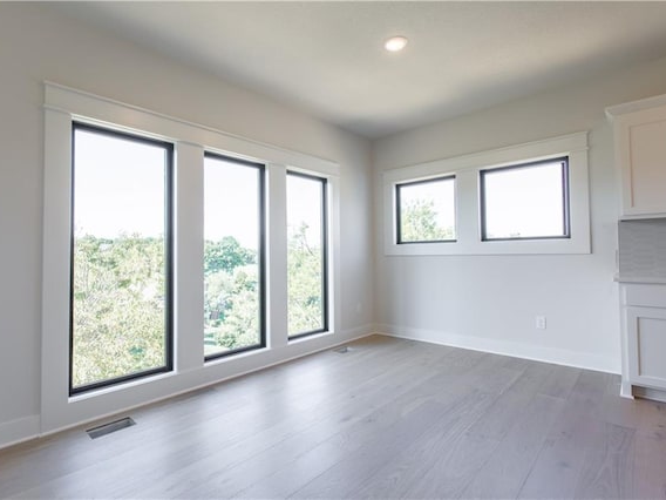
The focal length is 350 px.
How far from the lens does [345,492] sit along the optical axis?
164 centimetres

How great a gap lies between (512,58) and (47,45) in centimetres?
350

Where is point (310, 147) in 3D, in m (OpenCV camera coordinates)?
(-0.28, -1.22, 4.15)

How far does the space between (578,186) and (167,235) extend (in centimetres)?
386

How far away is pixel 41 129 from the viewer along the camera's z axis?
7.21ft

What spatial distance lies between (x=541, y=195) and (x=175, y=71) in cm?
377

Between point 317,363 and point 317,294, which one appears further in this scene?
point 317,294

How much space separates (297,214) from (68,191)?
89.4 inches

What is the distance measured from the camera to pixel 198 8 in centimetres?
230

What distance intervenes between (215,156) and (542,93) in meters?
3.38

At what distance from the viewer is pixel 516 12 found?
244 centimetres

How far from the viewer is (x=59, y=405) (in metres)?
2.22

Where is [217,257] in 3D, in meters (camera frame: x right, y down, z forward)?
(-1.09, 0.07, 3.24)

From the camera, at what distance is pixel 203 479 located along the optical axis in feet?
5.65

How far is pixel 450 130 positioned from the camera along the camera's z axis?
434cm

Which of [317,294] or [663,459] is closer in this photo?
[663,459]

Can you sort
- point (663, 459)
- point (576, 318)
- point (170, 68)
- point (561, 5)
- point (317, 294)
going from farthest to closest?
1. point (317, 294)
2. point (576, 318)
3. point (170, 68)
4. point (561, 5)
5. point (663, 459)

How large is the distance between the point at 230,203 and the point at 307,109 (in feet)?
4.84

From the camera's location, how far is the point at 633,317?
9.02 feet

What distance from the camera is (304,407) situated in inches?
101

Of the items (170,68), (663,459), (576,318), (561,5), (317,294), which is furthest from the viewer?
(317,294)

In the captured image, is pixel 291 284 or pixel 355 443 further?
pixel 291 284

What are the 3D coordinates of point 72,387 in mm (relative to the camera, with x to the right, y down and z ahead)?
(-1802, 949, 2353)
